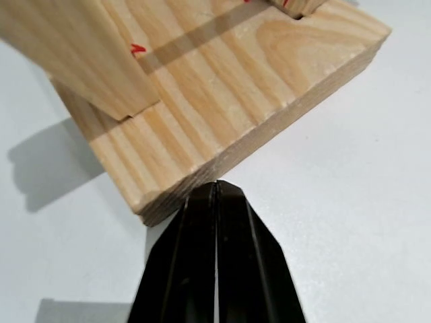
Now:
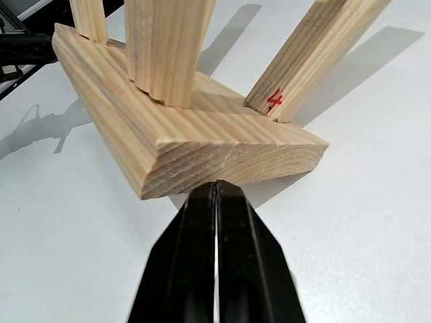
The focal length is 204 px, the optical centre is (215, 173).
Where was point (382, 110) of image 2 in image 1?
hidden
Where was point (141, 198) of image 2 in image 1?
moved
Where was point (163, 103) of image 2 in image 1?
moved
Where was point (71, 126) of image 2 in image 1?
out of view
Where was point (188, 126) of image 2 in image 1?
moved
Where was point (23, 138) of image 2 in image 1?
out of view
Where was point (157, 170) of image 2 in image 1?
moved
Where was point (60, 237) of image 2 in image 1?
out of view
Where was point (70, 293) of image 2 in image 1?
out of view
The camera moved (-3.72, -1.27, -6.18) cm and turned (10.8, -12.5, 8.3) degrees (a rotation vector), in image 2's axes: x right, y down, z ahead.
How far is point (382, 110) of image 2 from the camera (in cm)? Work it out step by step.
Same point in image 1: hidden, so can't triangulate
Depth ≈ 17.6 cm
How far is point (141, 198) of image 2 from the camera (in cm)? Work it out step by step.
Same point in image 1: it moved, so can't triangulate
Depth ≈ 8.5 cm
